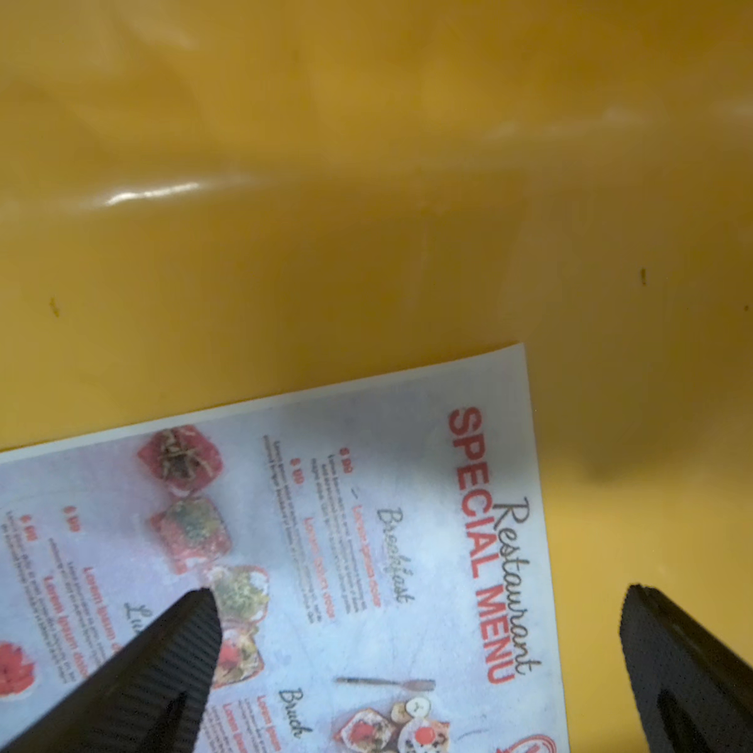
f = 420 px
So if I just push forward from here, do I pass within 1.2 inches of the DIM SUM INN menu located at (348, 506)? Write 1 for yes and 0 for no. 1
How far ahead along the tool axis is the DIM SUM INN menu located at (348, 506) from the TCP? 0.026 metres
